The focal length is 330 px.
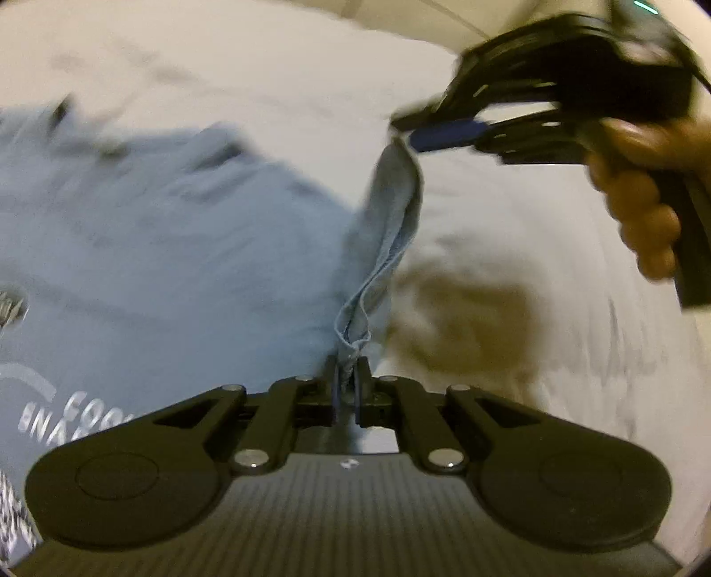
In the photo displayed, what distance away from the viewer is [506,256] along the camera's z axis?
0.274 metres

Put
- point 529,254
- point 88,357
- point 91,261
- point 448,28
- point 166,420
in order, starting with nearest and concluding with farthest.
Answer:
point 166,420, point 88,357, point 91,261, point 529,254, point 448,28

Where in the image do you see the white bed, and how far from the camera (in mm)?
(556,213), 311 mm

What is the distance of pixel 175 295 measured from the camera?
16.2cm

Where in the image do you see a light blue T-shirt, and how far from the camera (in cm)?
(178,266), 17.0 cm

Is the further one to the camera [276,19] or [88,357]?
[276,19]

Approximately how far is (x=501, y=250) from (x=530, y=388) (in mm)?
122

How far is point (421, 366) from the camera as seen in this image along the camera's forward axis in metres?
0.214

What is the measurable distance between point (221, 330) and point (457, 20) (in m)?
1.874

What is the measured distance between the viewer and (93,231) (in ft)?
0.507

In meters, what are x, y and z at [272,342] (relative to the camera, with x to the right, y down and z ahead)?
(-0.044, 0.023, 0.171)

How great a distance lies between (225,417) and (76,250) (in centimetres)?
15.9

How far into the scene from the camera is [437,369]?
21.8 cm

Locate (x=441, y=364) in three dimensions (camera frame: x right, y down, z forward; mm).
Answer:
(58, 45, 221)

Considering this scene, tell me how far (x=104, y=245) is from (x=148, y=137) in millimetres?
100

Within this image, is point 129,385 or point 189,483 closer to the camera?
point 189,483

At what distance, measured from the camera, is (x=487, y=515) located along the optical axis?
0.045 m

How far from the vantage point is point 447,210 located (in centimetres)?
29.0

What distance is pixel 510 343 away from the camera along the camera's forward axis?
0.246 meters
